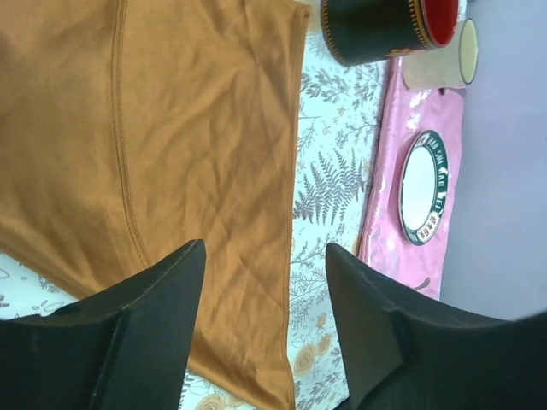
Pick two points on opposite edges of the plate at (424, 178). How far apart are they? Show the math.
Real size ≈ 19.8 cm
Edge pixels: (415, 244), (431, 130)
Size in pixels = √((431 − 415)² + (244 − 130)²) = 115 px
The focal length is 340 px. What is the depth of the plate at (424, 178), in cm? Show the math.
Distance from the camera = focal length × real size / size in pixels = 340 × 19.8 / 115 = 58.5 cm
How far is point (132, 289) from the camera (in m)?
0.09
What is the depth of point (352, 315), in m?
0.10
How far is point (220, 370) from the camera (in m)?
0.33
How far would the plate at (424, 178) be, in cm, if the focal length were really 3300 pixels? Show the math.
Distance from the camera = focal length × real size / size in pixels = 3300 × 19.8 / 115 = 568.2 cm
